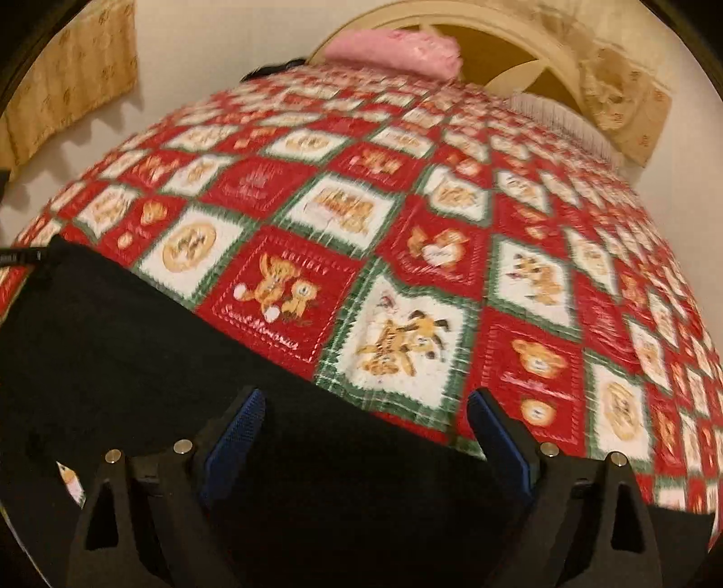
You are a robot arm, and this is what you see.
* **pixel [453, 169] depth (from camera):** 12 in
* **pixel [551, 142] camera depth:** 22 in
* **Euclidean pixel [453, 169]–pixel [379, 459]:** 13 in
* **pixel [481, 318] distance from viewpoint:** 7 in
